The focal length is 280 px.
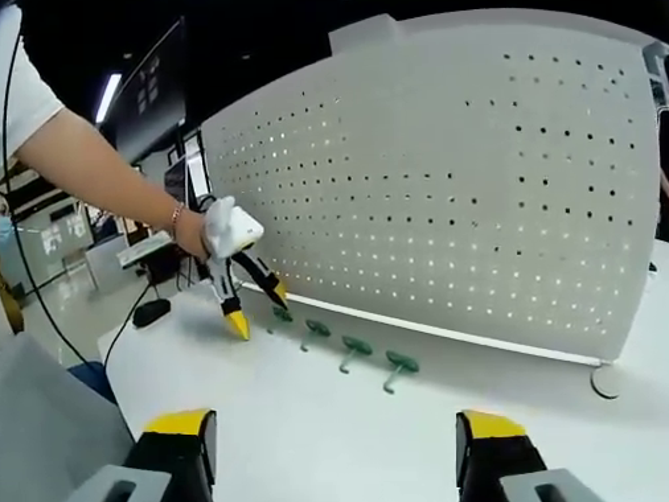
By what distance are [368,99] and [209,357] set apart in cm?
40.7

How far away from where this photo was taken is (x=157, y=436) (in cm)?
7.0

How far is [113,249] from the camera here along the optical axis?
3.212 metres

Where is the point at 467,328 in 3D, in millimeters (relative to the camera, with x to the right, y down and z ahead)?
(169, 94, 317)

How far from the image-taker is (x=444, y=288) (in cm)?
32.0

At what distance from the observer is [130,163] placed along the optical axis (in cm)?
81.0

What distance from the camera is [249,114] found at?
0.412 metres

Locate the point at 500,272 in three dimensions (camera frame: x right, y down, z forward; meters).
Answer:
(0.184, 0.019, 0.271)

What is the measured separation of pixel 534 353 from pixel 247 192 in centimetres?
50.9

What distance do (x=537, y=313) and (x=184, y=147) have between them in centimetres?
103.3

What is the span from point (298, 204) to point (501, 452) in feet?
1.298

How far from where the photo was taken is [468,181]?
263 mm

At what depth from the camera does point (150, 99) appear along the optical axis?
2.111ft

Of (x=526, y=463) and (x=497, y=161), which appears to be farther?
(x=497, y=161)

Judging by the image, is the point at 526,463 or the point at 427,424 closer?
the point at 526,463

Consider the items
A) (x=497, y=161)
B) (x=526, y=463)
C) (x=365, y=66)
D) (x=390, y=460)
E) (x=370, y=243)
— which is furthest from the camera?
(x=370, y=243)

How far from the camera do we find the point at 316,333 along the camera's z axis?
1.279 feet

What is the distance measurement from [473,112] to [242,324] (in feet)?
1.321

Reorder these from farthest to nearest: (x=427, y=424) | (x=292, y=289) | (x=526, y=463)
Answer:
(x=292, y=289) > (x=427, y=424) > (x=526, y=463)

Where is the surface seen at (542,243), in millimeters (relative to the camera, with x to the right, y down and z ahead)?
(214, -14, 231)

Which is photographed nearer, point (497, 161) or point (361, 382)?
point (497, 161)

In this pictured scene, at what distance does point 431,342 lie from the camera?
1.086ft

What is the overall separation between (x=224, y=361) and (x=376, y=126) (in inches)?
14.38
